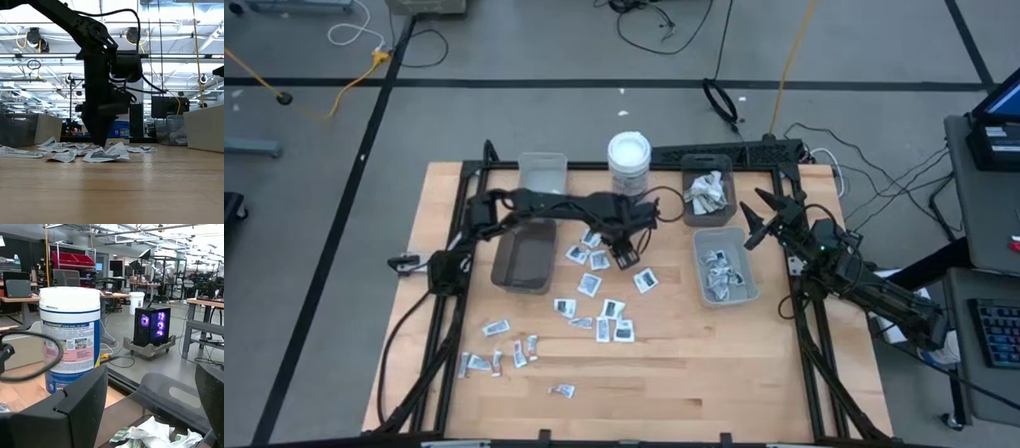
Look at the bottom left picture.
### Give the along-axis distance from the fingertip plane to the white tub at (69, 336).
0.235 meters.

